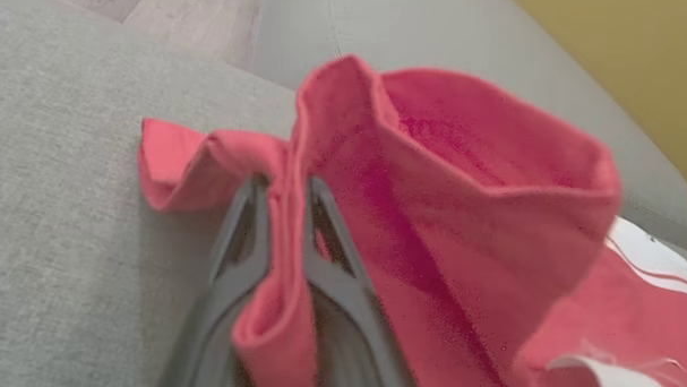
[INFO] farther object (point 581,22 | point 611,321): Point 581,22
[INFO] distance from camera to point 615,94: 40.7 inches
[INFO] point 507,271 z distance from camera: 5.7 inches
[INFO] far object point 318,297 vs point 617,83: Point 617,83
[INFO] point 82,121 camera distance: 9.0 inches
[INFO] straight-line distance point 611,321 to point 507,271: 7.6 inches
